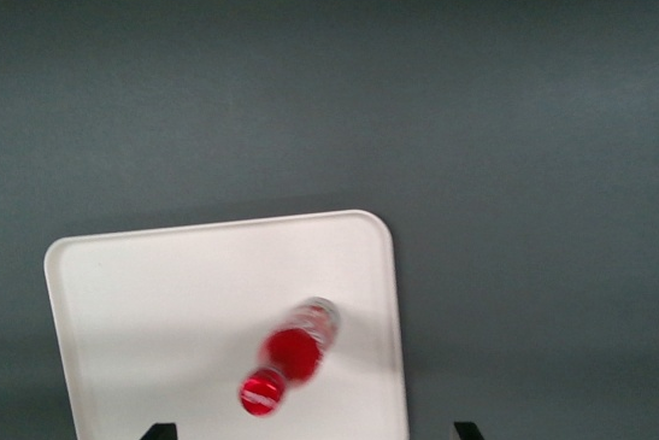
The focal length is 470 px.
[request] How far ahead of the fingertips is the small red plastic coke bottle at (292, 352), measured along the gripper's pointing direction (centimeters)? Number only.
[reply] 19.2
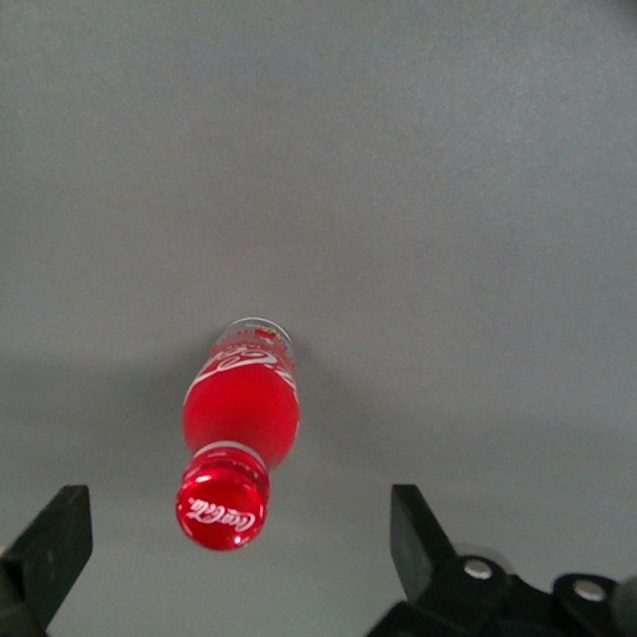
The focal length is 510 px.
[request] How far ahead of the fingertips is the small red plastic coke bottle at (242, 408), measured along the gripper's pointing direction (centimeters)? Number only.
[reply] 5.1
